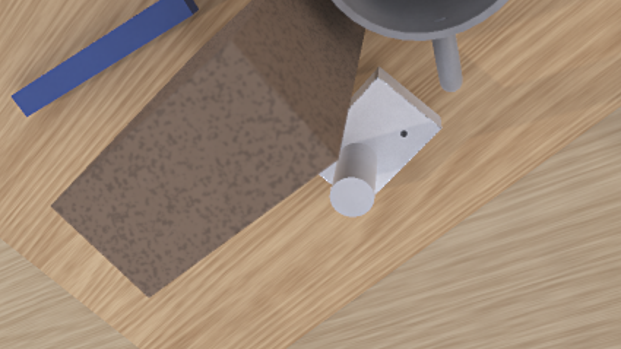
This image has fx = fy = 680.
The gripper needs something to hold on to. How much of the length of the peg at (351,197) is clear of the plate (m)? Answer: 0.045 meters
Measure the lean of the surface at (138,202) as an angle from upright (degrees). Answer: 90 degrees
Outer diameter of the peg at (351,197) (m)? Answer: 0.023 meters
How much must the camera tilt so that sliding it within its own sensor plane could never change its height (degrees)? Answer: 27 degrees
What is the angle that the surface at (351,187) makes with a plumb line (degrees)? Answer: 90 degrees
